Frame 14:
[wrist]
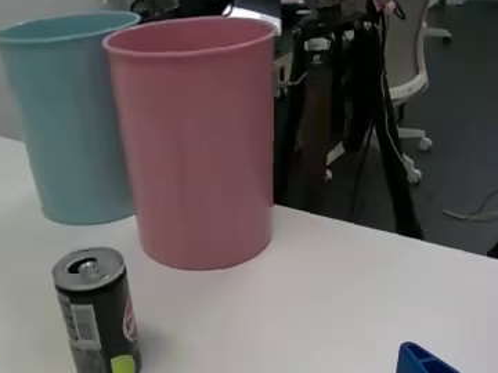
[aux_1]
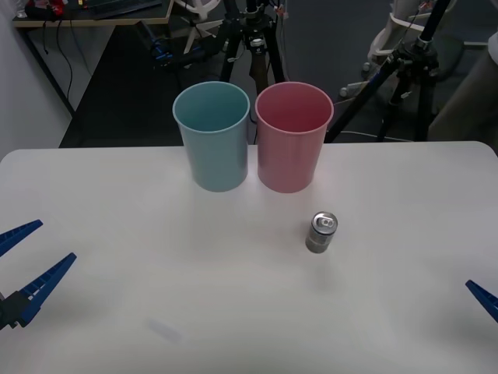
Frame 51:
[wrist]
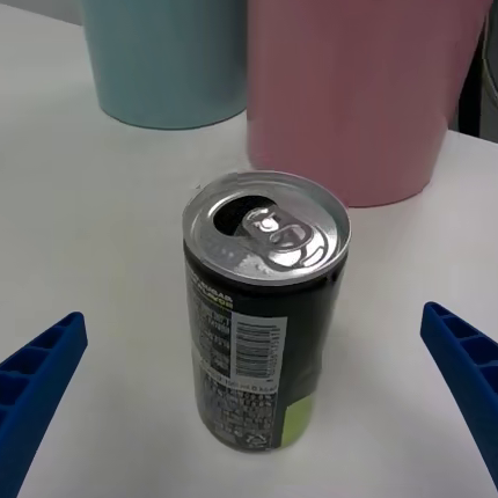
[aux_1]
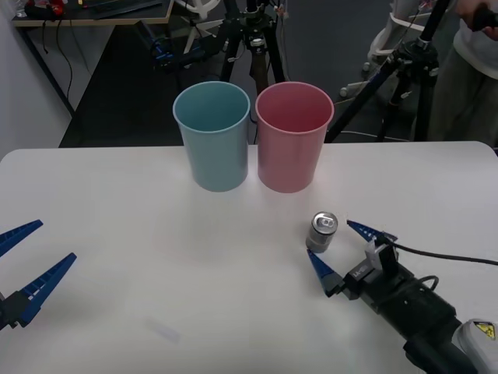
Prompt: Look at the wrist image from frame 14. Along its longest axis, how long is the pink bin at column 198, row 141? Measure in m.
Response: 0.267 m

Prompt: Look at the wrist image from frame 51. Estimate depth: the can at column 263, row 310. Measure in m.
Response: 0.128 m

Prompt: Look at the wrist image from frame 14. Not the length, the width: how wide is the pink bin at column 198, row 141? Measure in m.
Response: 0.145 m

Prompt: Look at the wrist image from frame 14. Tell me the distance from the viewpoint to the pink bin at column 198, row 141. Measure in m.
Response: 0.485 m

